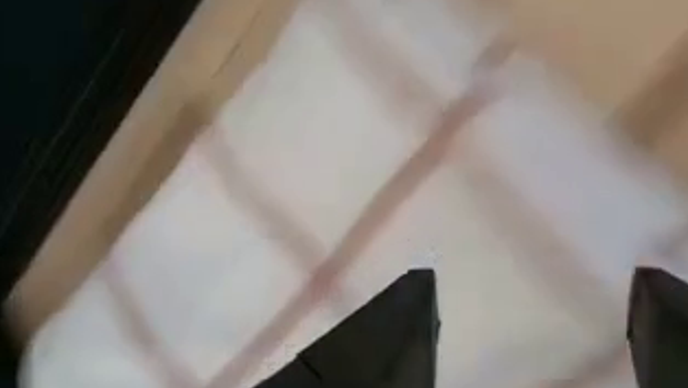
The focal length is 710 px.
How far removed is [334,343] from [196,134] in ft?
0.580

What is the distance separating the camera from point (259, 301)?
7.99 inches

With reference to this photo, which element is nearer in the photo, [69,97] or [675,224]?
[675,224]

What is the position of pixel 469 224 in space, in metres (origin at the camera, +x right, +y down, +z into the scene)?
(0.030, 0.007, 0.167)

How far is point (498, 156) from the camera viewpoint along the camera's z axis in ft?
0.540

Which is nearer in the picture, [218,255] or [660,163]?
[660,163]

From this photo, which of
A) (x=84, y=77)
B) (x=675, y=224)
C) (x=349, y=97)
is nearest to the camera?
(x=675, y=224)

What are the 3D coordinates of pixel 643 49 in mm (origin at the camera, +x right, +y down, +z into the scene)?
(71, -34, 159)

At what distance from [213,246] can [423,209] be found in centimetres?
7.0

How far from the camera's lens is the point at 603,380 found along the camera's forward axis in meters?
0.145

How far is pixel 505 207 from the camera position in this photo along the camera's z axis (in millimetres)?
163

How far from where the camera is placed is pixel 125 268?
0.766 feet

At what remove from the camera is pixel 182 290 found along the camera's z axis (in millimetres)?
219

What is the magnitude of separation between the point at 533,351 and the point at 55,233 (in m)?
0.200

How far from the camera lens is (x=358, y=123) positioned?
18.6 cm

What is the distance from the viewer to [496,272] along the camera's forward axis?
0.162m

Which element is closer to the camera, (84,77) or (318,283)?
(318,283)

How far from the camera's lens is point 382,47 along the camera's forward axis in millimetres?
182

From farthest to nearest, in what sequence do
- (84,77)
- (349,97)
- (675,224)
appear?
(84,77)
(349,97)
(675,224)

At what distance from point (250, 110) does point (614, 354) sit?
0.394 feet

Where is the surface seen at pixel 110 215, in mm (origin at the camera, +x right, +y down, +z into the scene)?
(-82, 8, 269)

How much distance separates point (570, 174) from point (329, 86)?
70 mm

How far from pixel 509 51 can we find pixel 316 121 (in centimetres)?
5.5
